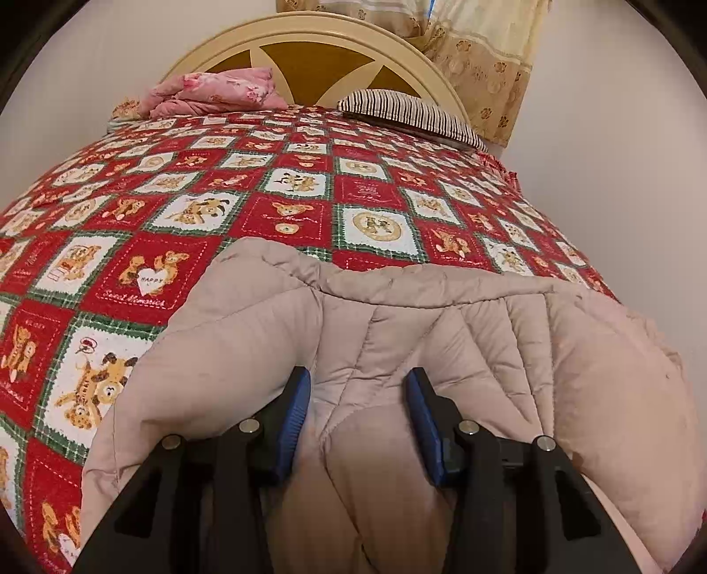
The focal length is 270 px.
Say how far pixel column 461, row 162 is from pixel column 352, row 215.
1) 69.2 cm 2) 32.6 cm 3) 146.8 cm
1) 69.2 cm
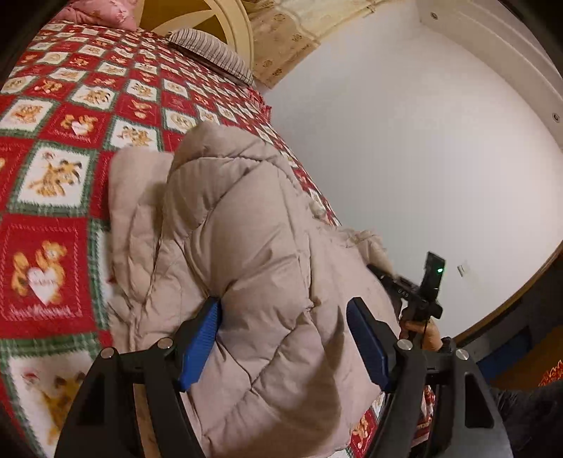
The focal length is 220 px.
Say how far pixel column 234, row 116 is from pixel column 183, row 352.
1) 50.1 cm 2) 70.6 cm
2) 70.6 cm
